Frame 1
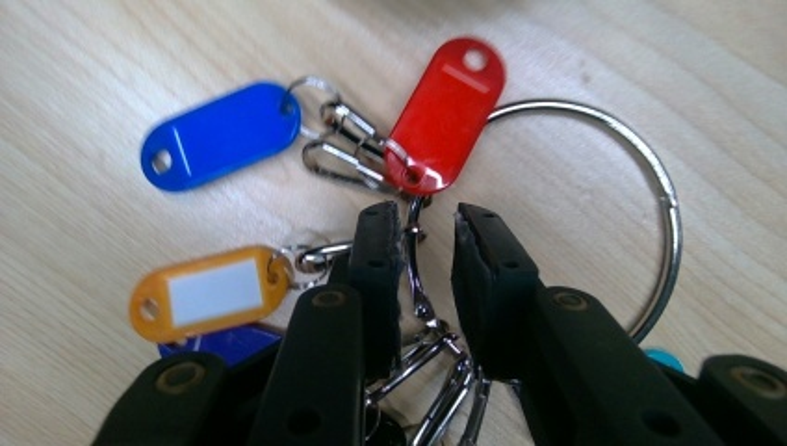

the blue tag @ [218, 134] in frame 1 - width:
20 millimetres
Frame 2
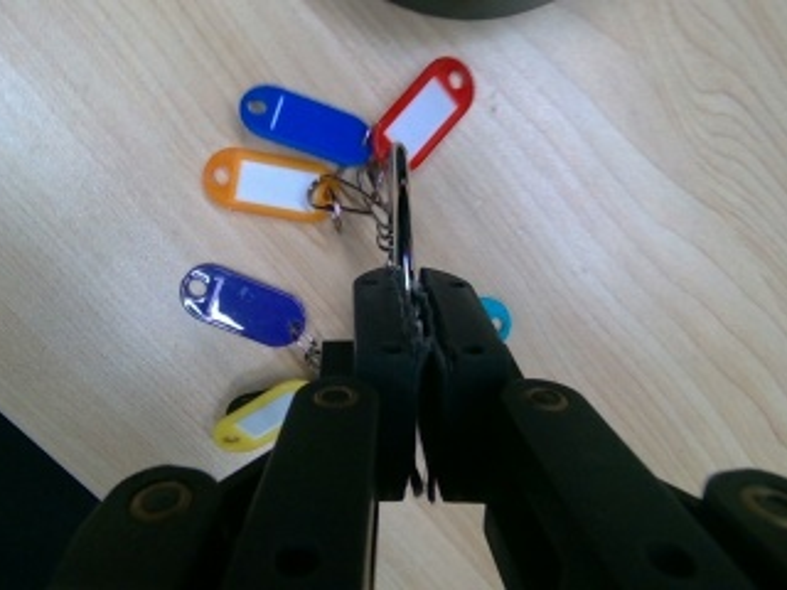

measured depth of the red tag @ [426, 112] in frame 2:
192 millimetres
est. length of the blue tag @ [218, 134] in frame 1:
47 millimetres
